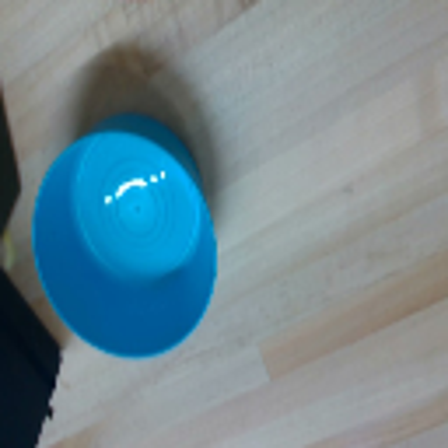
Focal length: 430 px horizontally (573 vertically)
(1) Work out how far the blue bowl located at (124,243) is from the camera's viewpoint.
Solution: 0.311 metres
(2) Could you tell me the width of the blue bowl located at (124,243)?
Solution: 0.113 metres
